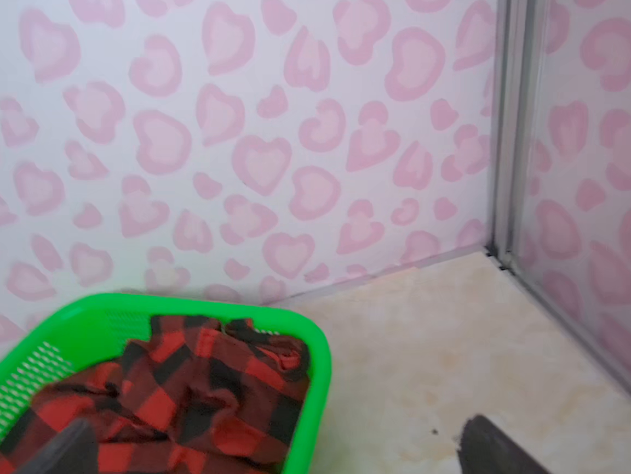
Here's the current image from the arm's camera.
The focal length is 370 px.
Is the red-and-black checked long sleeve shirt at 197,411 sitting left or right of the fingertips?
Left
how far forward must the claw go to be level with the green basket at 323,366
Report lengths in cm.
Around 16.5 cm
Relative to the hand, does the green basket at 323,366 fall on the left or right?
Right
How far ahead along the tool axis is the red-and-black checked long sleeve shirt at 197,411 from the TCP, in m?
Around 0.169 m
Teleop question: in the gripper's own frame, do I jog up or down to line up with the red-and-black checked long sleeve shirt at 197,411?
Down
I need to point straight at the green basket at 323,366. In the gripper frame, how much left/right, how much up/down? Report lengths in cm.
Right: 4.2 cm, then down: 14.7 cm
